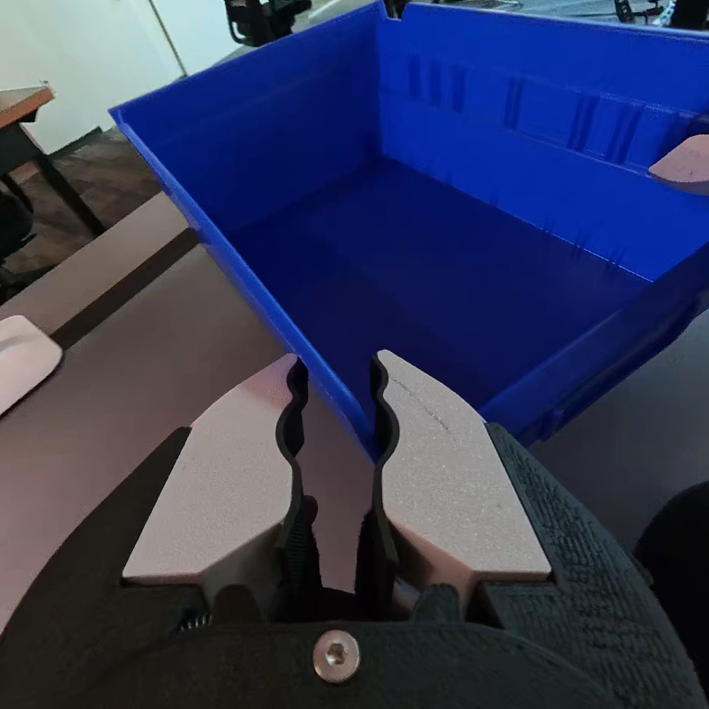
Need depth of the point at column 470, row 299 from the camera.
24.6 cm
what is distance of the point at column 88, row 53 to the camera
367.7 cm
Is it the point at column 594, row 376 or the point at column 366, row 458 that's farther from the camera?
the point at column 366, row 458
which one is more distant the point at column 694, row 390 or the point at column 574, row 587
the point at column 694, row 390
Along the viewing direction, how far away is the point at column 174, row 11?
409.7 cm
